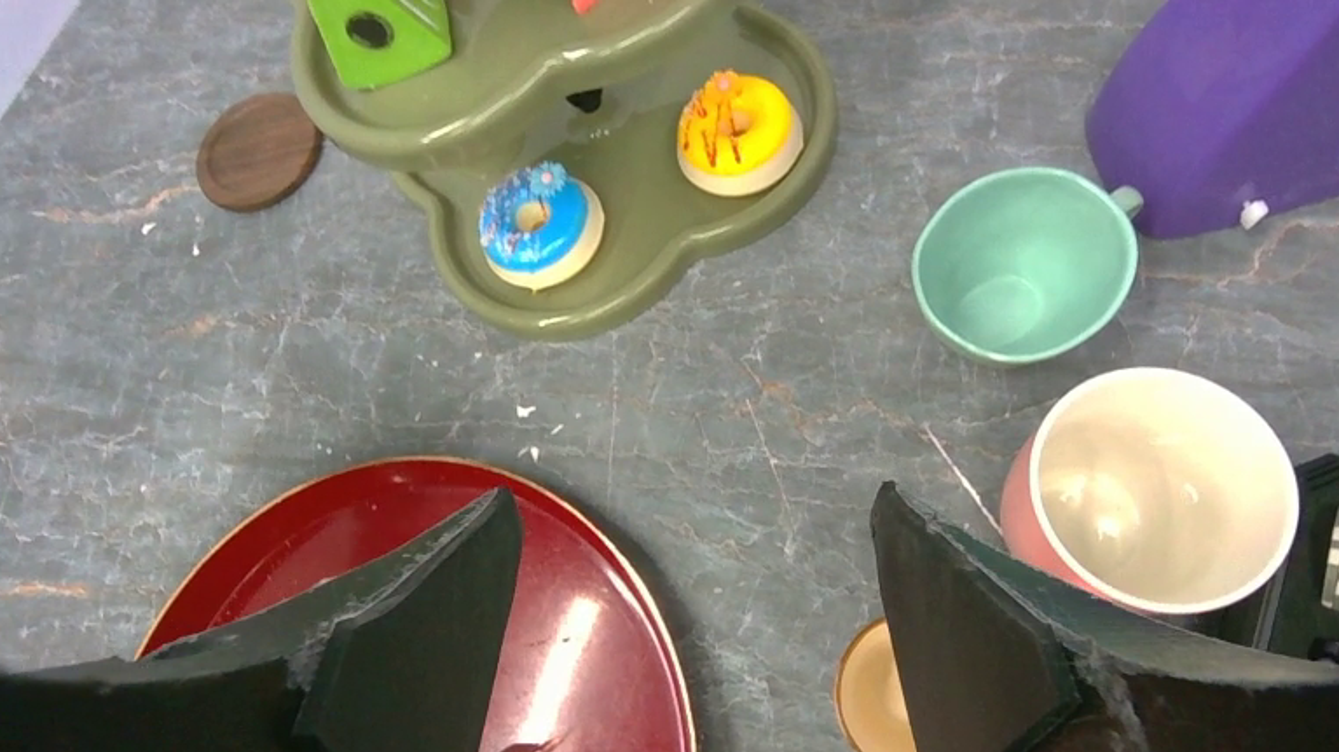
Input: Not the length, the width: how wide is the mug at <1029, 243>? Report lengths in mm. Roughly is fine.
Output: ~90 mm.
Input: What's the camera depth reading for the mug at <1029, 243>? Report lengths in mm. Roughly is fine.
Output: ~362 mm.
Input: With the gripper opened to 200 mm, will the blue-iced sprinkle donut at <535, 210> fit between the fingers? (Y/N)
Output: Y.
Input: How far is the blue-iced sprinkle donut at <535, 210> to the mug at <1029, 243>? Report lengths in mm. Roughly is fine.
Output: ~258 mm.
